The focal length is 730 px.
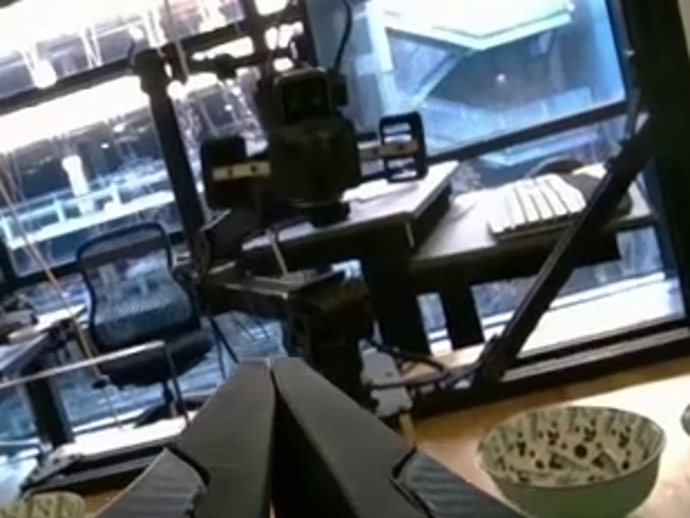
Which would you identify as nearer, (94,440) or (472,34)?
(94,440)

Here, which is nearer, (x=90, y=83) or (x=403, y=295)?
(x=403, y=295)

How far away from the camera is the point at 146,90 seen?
1.322 metres

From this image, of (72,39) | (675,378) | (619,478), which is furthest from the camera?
(72,39)

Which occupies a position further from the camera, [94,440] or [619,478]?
[94,440]

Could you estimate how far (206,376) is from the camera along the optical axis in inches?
110.55

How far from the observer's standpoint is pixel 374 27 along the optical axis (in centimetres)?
307.4

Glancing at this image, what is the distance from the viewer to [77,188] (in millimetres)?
3079

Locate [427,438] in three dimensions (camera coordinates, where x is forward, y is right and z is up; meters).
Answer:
(0.731, 0.076, -0.176)

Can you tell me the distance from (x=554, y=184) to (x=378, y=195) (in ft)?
1.052

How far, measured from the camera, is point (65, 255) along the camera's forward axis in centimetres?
310.4

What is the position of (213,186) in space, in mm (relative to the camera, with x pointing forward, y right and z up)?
(617, -115, 63)

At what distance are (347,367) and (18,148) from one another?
108.46 inches

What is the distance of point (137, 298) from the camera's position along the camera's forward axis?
121.65 inches

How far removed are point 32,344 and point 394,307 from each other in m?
1.324

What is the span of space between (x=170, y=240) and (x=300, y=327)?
2435mm

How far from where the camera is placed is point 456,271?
46.68 inches

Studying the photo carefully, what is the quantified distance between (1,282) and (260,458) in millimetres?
3381

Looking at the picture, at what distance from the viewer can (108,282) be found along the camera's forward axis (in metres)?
3.098

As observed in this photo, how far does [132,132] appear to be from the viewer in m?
3.070

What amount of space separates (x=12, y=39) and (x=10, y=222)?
806 mm

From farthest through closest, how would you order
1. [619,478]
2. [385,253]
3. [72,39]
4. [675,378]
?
[72,39], [385,253], [675,378], [619,478]

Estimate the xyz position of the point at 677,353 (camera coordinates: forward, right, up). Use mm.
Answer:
(783, 320, -94)
